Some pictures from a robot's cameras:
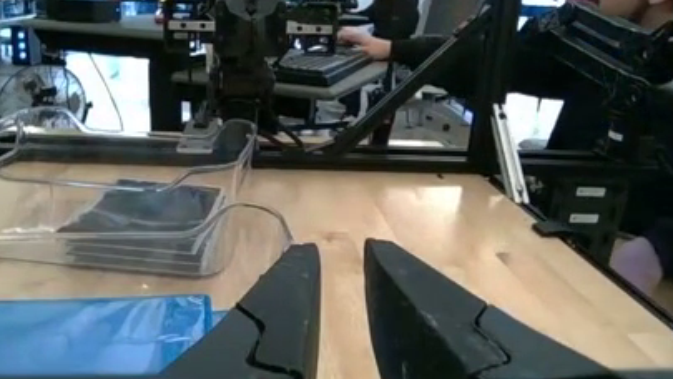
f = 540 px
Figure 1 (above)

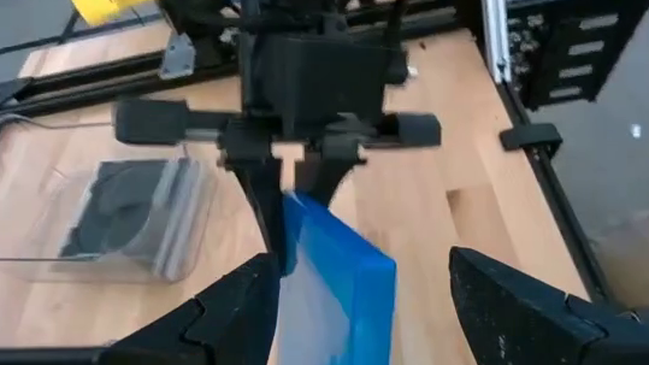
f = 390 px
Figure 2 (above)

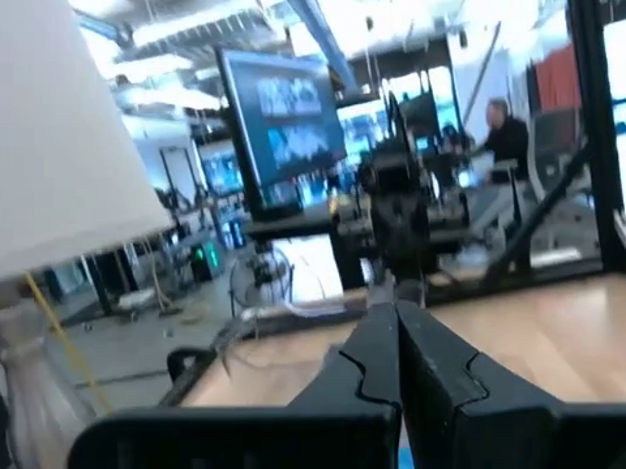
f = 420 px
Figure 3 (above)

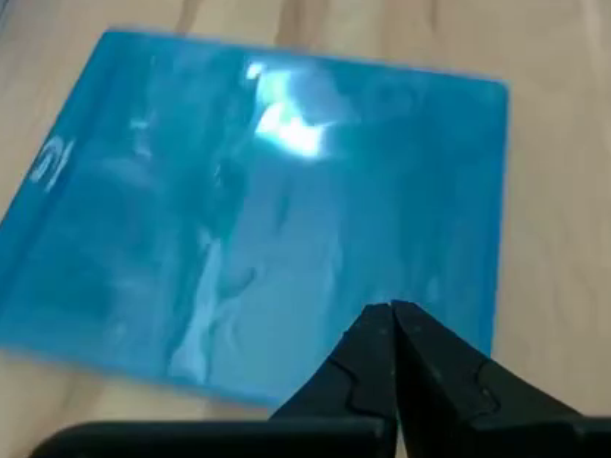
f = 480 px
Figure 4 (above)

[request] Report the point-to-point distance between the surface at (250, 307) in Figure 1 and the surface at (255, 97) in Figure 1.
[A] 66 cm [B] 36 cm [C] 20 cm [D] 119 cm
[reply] [A] 66 cm
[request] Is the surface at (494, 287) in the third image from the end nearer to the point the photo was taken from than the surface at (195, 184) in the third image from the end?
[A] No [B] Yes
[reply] [B] Yes
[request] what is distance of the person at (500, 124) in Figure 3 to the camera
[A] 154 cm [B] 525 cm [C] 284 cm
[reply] [C] 284 cm
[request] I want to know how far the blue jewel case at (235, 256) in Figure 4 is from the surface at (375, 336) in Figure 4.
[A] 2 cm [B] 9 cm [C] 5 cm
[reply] [B] 9 cm
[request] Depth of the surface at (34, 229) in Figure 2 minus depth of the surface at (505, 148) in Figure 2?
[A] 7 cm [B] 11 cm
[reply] [A] 7 cm
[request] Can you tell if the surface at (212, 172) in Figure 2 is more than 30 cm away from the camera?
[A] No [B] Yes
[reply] [B] Yes
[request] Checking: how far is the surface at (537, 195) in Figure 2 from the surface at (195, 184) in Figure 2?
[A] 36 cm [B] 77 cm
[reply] [A] 36 cm
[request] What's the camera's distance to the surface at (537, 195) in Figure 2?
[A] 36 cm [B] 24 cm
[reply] [A] 36 cm
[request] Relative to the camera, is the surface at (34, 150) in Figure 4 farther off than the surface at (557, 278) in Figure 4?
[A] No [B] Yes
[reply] [B] Yes
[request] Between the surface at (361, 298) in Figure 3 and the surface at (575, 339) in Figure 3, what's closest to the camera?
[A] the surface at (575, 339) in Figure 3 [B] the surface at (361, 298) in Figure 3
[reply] [A] the surface at (575, 339) in Figure 3
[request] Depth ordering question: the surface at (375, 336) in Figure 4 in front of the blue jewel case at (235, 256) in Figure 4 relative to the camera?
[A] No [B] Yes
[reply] [B] Yes
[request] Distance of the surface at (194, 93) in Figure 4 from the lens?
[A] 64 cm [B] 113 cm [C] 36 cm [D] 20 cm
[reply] [D] 20 cm
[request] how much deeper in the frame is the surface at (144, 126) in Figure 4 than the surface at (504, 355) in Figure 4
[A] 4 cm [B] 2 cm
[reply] [A] 4 cm
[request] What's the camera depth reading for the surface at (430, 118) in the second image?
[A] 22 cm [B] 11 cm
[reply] [A] 22 cm
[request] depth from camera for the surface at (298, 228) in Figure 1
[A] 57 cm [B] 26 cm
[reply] [A] 57 cm
